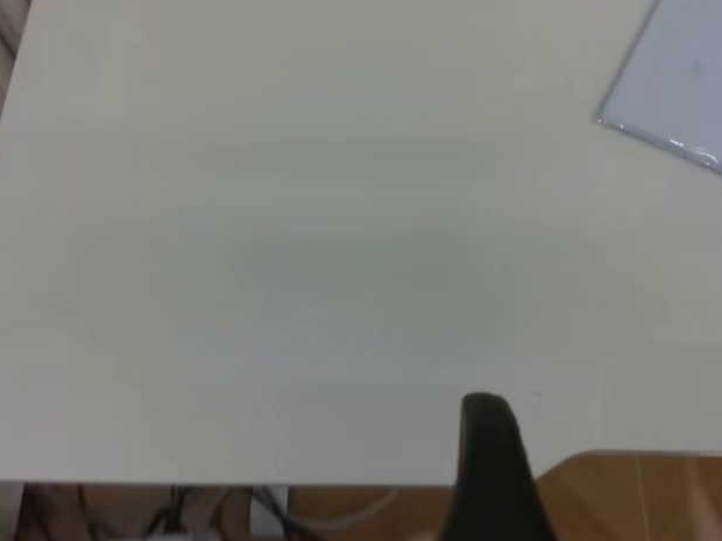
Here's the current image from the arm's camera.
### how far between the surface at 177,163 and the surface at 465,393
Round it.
roughly 0.28 metres

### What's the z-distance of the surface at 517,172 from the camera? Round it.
roughly 0.54 metres

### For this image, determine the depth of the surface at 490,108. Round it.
roughly 0.56 metres

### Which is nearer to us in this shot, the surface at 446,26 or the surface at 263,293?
the surface at 263,293

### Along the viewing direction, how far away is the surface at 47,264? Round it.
roughly 0.52 metres

